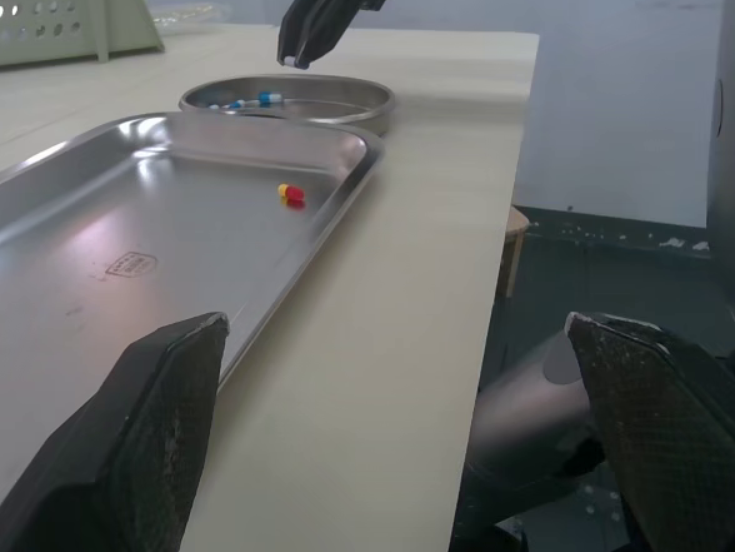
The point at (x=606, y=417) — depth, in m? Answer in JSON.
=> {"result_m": 0.088}
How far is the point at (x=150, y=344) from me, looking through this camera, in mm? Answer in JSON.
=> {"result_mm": 78}
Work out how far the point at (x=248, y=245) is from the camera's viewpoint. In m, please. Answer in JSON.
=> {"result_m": 0.259}
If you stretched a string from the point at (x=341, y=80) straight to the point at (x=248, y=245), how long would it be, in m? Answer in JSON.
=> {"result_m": 0.238}
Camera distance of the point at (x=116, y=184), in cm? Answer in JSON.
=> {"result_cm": 32.6}
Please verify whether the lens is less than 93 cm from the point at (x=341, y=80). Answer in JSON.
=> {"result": true}
